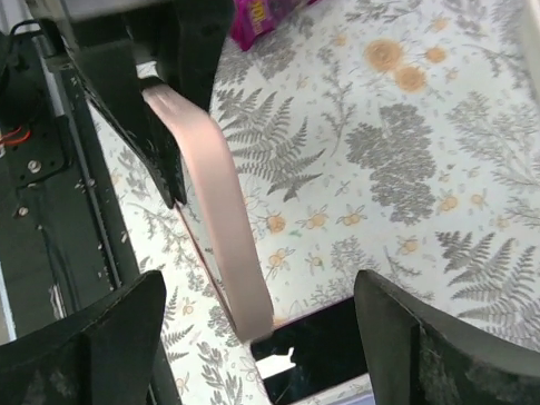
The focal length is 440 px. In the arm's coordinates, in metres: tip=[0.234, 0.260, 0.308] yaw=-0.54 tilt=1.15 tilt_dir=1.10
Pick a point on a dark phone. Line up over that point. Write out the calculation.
Dark phone: at (322, 341)
Spot straight below the gripper: (256, 282)
Error right in the image ≈ 0.018 m
Error up in the image ≈ -0.015 m
Image right, in the arm's axes = (cos(yaw), sin(yaw)) = (cos(-0.54), sin(-0.54)) = (0.858, -0.514)
Image up, in the arm's axes = (-sin(yaw), cos(yaw)) = (0.514, 0.858)
Move = error right × image right + error up × image up = 0.018 × (0.858, -0.514) + (-0.015) × (0.514, 0.858) = (0.008, -0.022) m
New position = tip + move = (0.234, 0.260) + (0.008, -0.022) = (0.242, 0.238) m
Distance to move = √(0.008² + (-0.022)²) = 0.023 m
Lined up before moving (within 0.02 m)? 0.023 ≥ 0.02, so no
